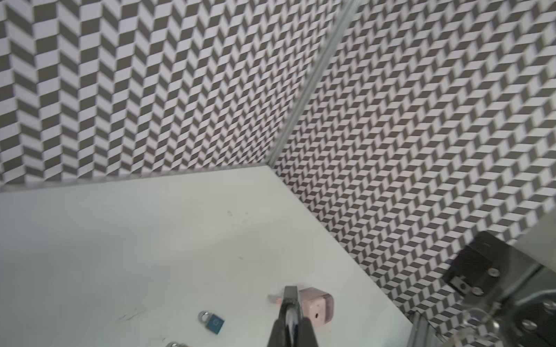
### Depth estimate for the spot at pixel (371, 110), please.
Maybe 73.3 centimetres.

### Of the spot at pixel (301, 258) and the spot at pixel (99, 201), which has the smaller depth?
The spot at pixel (99, 201) is the nearer one.

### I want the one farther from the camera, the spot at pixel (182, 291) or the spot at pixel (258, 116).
The spot at pixel (258, 116) lies farther out.

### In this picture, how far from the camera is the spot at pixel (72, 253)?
Depth: 37.6 centimetres.

